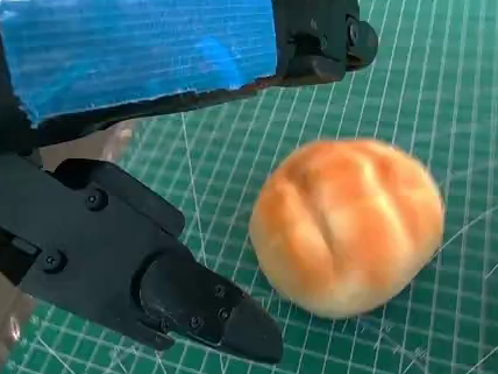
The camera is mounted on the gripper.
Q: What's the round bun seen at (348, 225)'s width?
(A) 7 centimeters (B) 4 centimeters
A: (A)
